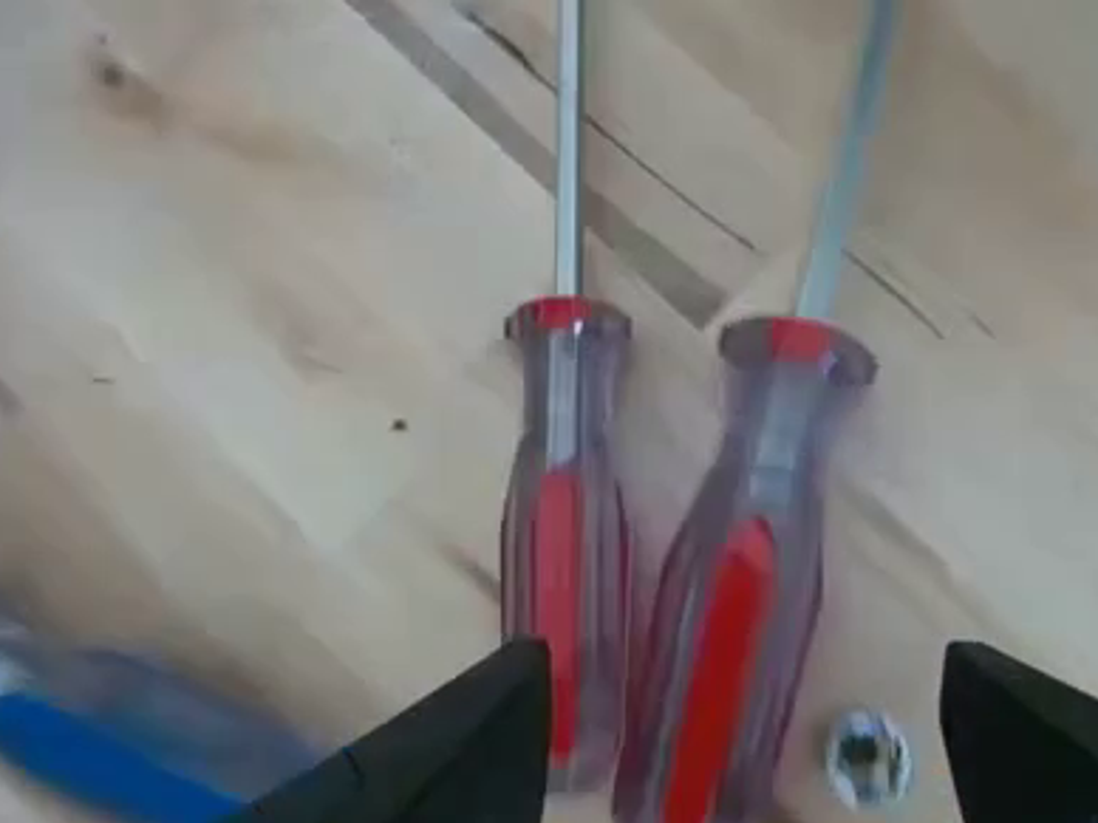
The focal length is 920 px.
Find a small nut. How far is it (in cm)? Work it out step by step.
Position in the image: (864, 756)
Endpoints: (859, 711), (874, 803)
Span in the image = sqrt((874 - 859)**2 + (803 - 711)**2) = 93 px
True span ~ 1.7 cm
Depth = focal length * true span / span in the image = 920 * 1.7 / 93 = 16.8 cm
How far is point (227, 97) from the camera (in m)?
0.208
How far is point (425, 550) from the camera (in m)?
0.192
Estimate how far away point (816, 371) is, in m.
0.166
